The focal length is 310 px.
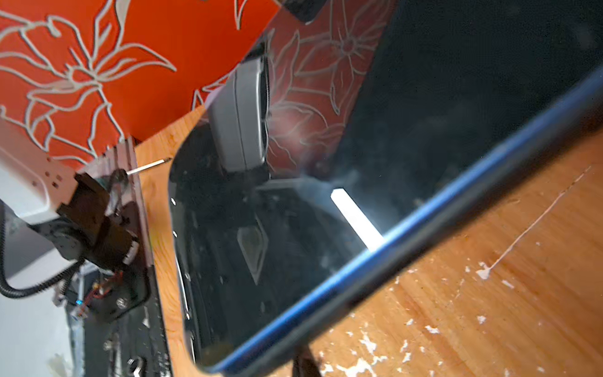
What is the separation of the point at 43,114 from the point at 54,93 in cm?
4.9

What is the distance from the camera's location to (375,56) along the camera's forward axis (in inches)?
2.51

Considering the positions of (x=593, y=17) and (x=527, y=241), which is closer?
(x=593, y=17)

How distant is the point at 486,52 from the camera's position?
0.05m

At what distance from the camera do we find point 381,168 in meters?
0.05

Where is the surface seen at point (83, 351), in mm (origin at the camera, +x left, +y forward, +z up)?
(301, 402, -210)

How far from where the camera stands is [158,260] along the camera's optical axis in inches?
17.93

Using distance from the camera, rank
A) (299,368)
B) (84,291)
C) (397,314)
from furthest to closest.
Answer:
(84,291)
(397,314)
(299,368)

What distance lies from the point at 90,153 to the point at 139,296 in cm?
41.5

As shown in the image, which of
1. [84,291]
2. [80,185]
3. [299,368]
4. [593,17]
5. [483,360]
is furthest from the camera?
[84,291]

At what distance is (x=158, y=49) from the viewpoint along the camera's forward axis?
61.6cm

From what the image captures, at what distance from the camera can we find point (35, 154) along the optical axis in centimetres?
32.3

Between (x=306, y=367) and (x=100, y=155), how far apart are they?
0.77 m

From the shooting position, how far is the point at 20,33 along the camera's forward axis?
19.53 inches

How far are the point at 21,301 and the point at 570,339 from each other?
0.73 m

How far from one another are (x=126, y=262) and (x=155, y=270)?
51mm

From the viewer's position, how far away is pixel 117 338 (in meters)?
0.40

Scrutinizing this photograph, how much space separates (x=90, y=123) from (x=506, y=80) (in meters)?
0.77

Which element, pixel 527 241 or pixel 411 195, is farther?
pixel 527 241

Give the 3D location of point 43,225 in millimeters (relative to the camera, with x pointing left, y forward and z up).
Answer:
(310, 345, -42)

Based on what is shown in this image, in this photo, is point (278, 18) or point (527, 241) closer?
point (278, 18)

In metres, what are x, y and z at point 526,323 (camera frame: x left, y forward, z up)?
(-0.200, 0.300, -0.114)

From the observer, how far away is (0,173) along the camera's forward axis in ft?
0.94
